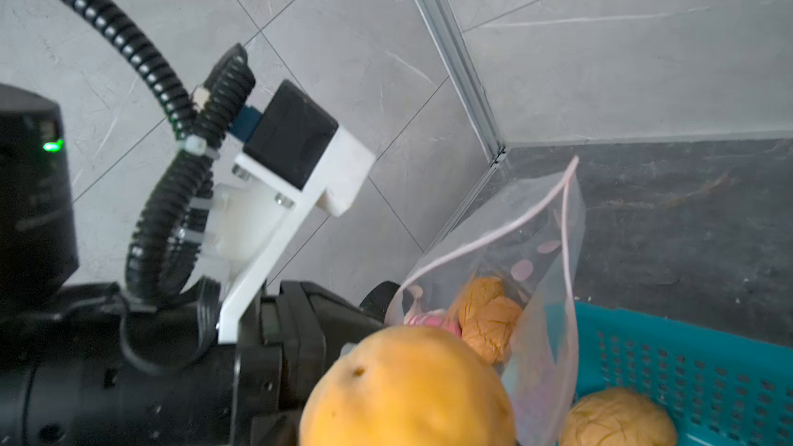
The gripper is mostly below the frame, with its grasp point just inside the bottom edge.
1. What is the depth gap between the gripper fingertips and the teal plastic basket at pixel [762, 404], along the approach direction only in cm? Digits only.
8.5
2. From the wrist camera, does the teal plastic basket show up left or right of the gripper?
right
